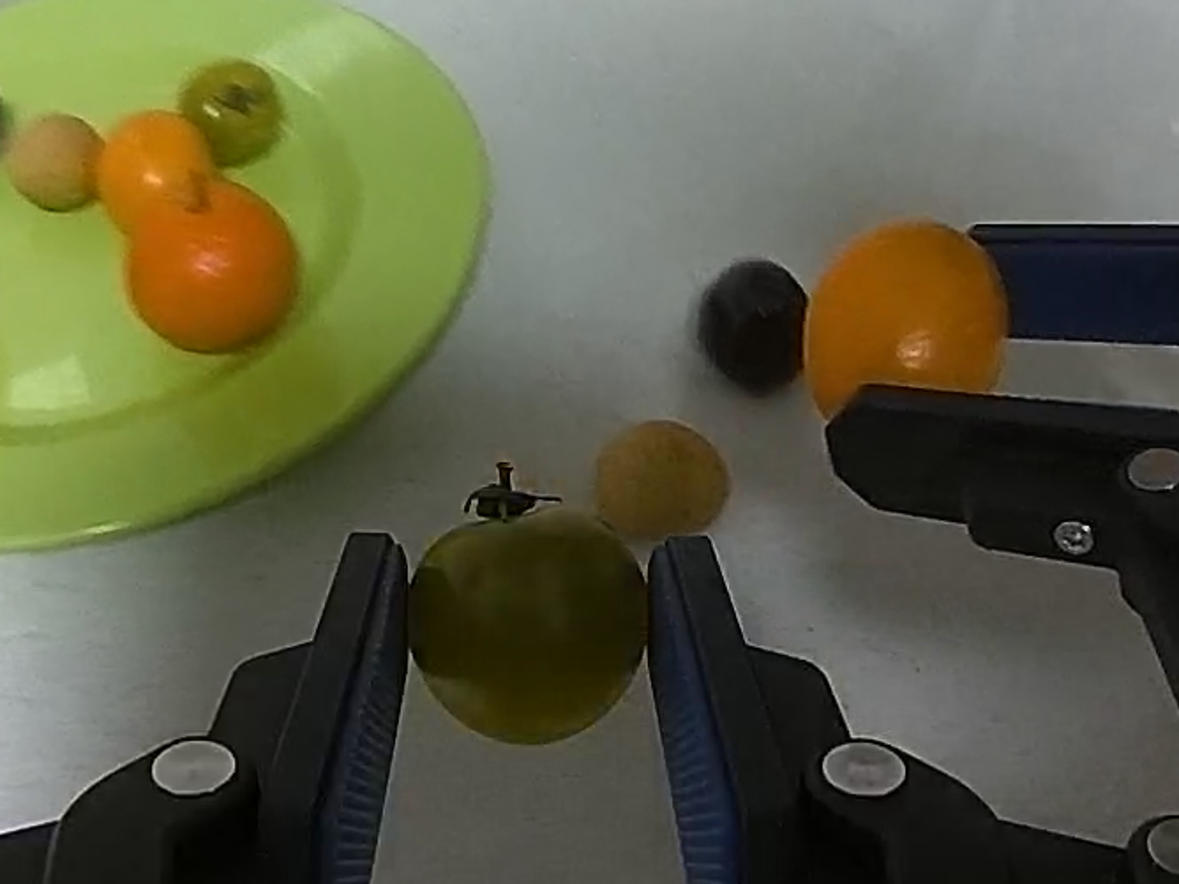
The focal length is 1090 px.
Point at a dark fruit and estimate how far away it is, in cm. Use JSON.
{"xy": [752, 323], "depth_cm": 24.1}
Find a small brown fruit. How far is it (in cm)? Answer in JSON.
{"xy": [662, 477], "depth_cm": 21.2}
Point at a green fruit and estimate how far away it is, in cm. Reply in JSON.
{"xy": [528, 625], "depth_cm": 11.4}
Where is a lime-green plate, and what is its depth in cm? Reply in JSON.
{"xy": [360, 80], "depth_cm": 31.0}
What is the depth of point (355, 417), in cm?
22.2
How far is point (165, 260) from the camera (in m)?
0.229
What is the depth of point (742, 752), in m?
0.085
